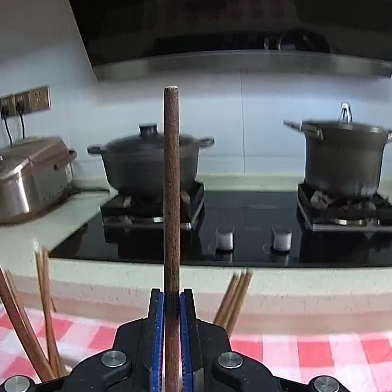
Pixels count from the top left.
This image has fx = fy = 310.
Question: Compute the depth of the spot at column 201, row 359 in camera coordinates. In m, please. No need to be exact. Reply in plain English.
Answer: From the lens, the spot at column 201, row 359 is about 0.08 meters away.

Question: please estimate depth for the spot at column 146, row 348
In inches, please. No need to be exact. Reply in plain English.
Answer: In camera coordinates, the spot at column 146, row 348 has a depth of 3 inches.

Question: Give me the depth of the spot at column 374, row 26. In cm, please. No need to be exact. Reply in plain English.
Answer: The camera sees the spot at column 374, row 26 at a depth of 65 centimeters.

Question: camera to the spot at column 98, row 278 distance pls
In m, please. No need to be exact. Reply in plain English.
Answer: Seen from the camera, the spot at column 98, row 278 lies at a depth of 0.48 meters.

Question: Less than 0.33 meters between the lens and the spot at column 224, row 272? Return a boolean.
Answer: False

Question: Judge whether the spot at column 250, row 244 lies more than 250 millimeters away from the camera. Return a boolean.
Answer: True

